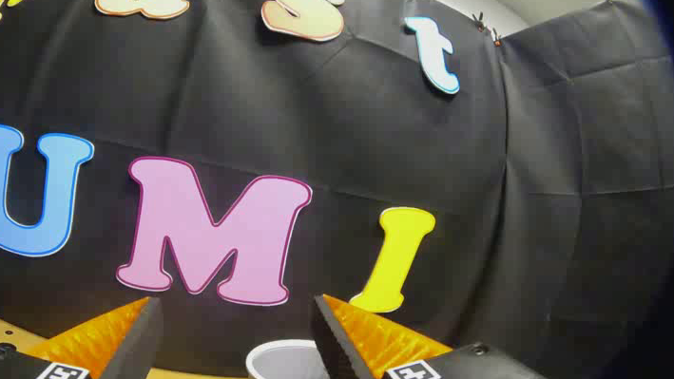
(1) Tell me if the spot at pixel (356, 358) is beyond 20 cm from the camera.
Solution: No
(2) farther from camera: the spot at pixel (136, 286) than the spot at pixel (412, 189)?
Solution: No
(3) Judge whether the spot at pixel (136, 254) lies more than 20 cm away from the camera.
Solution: Yes
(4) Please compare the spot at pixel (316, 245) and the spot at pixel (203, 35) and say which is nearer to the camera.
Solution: The nearer one is the spot at pixel (203, 35).
